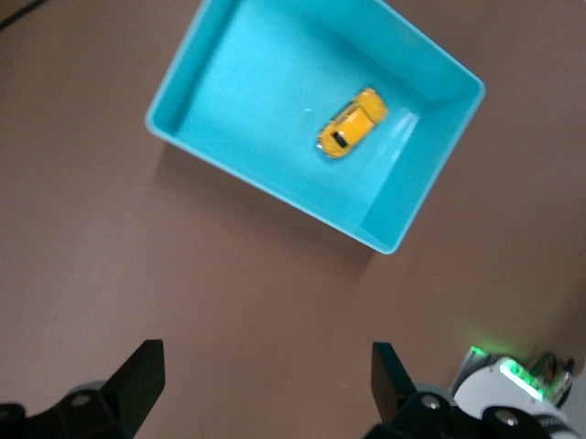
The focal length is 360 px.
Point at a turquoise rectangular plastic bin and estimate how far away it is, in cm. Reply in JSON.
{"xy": [263, 70], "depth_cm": 46.5}
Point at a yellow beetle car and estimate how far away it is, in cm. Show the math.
Pixel: (367, 110)
Edge pixels: (324, 152), (379, 97)
Span in pixels = √((379 - 324)² + (152 - 97)²) = 78 px
Physical span ≈ 10.8 cm
Depth = focal length · physical span / span in pixels = 360 · 10.8 / 78 = 49.8 cm
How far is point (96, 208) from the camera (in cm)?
45.0
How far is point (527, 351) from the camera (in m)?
0.666
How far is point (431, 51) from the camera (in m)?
0.423
